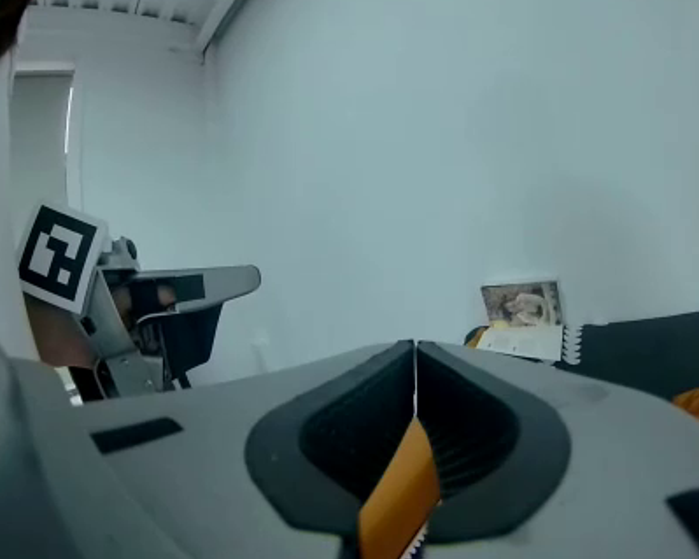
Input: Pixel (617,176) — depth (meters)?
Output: Pixel (617,176) sits about 0.377 meters away.
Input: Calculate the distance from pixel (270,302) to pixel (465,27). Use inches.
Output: About 67.7 inches, straight-line.
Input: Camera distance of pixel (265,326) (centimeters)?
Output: Somewhere near 191.2 centimeters.
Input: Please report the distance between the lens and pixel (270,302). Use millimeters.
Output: The camera is 1744 millimeters from pixel (270,302).
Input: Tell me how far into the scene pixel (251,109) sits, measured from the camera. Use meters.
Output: Approximately 1.372 meters.
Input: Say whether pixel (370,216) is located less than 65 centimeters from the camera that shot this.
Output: no
